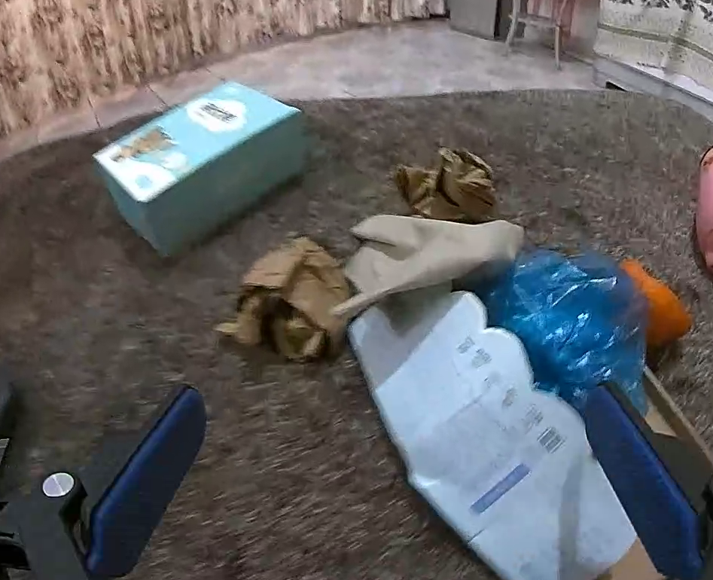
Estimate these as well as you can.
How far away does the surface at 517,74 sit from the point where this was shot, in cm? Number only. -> 184.8
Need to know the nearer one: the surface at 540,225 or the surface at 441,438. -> surface at 441,438
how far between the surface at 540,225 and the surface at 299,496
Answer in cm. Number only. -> 19.0
